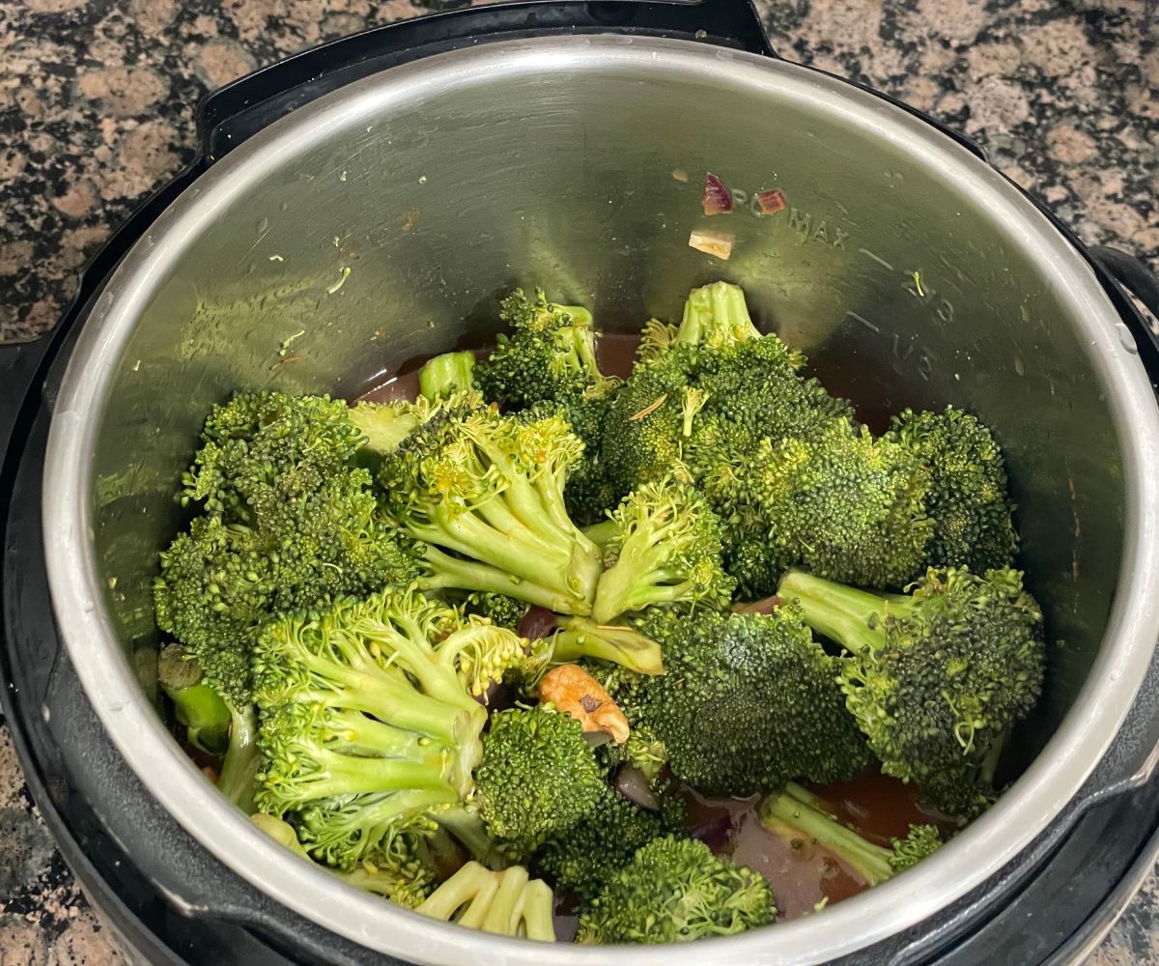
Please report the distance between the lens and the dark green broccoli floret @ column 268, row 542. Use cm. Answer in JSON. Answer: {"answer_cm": 28.5}
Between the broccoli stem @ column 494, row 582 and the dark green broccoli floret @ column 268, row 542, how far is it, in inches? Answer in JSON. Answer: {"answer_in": 2.0}
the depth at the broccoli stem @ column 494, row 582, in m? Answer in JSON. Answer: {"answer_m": 0.303}
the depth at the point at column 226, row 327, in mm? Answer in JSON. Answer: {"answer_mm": 297}
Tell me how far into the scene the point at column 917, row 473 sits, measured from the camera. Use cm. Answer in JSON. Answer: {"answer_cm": 30.2}
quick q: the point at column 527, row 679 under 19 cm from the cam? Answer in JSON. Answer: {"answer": false}
